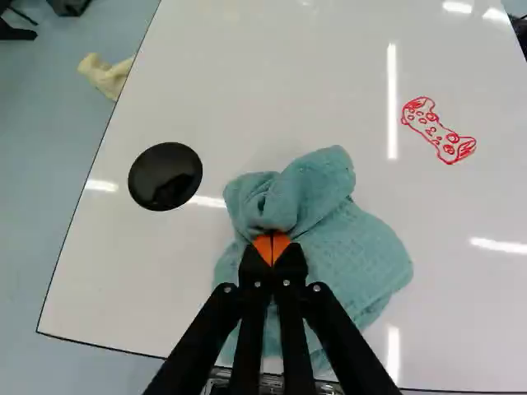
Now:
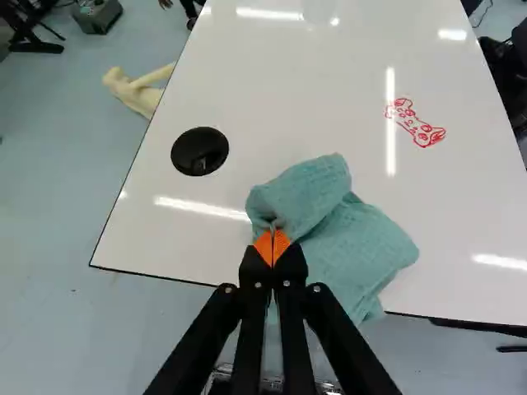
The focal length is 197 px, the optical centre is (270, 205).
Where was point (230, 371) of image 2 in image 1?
[228, 376]
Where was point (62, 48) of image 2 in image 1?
[34, 33]
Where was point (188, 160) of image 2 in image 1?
[151, 190]
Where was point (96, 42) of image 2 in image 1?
[71, 24]
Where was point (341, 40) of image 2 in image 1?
[344, 19]
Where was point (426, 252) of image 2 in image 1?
[451, 307]
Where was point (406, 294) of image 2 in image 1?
[426, 363]
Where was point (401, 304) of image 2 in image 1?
[419, 378]
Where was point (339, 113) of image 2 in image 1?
[343, 120]
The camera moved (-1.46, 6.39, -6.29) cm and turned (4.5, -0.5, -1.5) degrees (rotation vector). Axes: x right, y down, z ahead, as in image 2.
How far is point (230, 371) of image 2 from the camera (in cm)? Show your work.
Same point in image 1: (228, 376)
Lens distortion: small
Corrected for the turn = (228, 376) rotated by (-4.5, 0.5, 1.5) degrees = (222, 404)
Shift in y = 404 - 371 = 33 px
Pixels from centre = 404 - 205 = 199 px
Depth = (focal length * move down - pixels from centre * move ahead) / shift = (197 * 6.39 - 199 * (-6.29)) / 33 = (1258.83 - (-1251.71)) / 33 = 2510.54 / 33 = 76.1 cm
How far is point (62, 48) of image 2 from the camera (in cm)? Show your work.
Same point in image 1: (34, 33)
Lens distortion: too large to triangulate
Estimated depth ~ 153.5 cm
